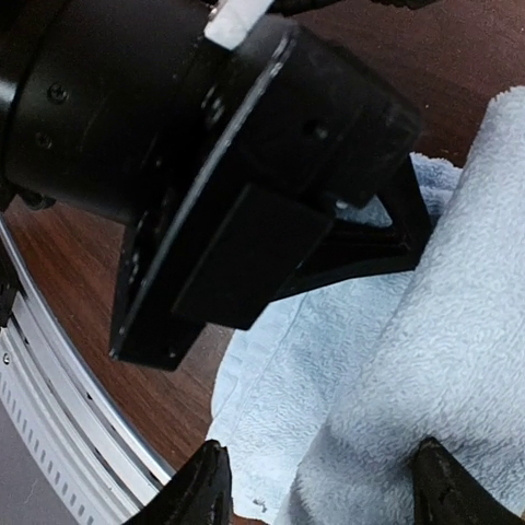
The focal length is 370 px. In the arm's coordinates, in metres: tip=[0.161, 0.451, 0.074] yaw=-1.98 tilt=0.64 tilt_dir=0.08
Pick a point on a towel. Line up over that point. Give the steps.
Towel: pixel (467, 350)
Spot straight below the gripper: (319, 458)
Error right in the image ≈ 0.039 m
Error up in the image ≈ 0.031 m
Image right, in the arm's axes = (cos(yaw), sin(yaw)) = (cos(-1.98), sin(-1.98)) = (-0.398, -0.917)
Image up, in the arm's axes = (-sin(yaw), cos(yaw)) = (0.917, -0.398)
Move = error right · image right + error up · image up = 0.039 · (-0.398, -0.917) + 0.031 · (0.917, -0.398) = (0.013, -0.048) m
Goal = tip + move = (0.161, 0.451) + (0.013, -0.048) = (0.174, 0.403) m
Length of the move = √(0.013² + (-0.048)²) = 0.050 m
Lined up before the move (within 0.02 m)? 0.050 ≥ 0.02, so no
